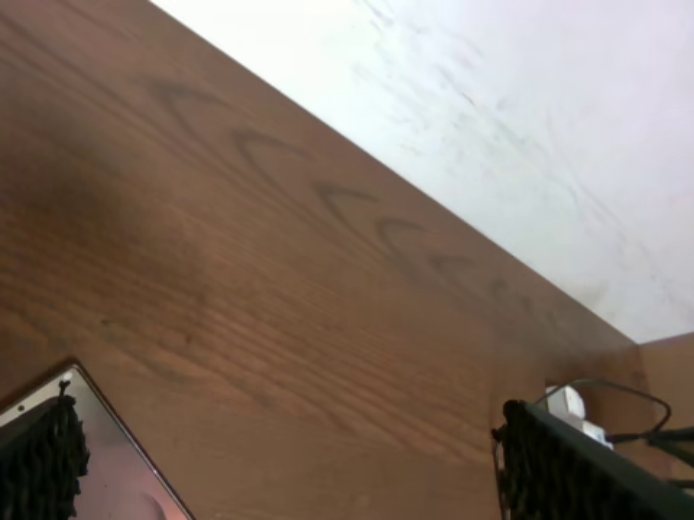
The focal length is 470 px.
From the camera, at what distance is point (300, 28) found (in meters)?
0.475

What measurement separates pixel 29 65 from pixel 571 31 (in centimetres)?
48.8

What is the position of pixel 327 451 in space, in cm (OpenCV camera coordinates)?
(-1.8, 16.7, 40.8)

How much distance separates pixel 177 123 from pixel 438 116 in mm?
306

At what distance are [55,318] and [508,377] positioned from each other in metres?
0.564

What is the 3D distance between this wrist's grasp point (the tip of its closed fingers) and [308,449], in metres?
0.327

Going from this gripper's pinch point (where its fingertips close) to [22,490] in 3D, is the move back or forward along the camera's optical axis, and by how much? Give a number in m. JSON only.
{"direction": "back", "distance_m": 0.026}

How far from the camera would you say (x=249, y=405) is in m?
0.371

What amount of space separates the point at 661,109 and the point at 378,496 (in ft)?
1.689

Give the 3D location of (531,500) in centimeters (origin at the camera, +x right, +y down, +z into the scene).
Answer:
(3.4, 4.4, 8.9)

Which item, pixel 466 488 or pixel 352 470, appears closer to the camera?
pixel 352 470

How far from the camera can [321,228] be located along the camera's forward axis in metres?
0.505

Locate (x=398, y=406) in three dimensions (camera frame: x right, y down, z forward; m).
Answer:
(0.052, 0.151, 0.490)

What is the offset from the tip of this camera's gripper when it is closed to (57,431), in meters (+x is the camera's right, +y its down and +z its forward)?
(-0.042, -0.003, -0.016)

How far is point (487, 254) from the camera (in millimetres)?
748

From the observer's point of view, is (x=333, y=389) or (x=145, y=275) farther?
(x=333, y=389)

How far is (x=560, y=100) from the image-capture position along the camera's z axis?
54.5 centimetres

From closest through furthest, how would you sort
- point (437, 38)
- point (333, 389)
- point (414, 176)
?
point (333, 389)
point (437, 38)
point (414, 176)

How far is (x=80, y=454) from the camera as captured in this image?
8.8 centimetres

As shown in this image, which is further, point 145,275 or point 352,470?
point 352,470

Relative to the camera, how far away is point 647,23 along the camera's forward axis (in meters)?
0.469

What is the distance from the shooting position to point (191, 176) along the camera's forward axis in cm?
41.0

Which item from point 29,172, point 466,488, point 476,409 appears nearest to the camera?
point 29,172

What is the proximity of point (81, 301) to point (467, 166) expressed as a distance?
49.8cm

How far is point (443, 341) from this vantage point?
0.584 meters

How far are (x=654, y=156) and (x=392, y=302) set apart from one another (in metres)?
0.380

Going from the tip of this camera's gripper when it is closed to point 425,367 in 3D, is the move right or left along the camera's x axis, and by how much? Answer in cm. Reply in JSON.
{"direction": "right", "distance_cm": 9.8}
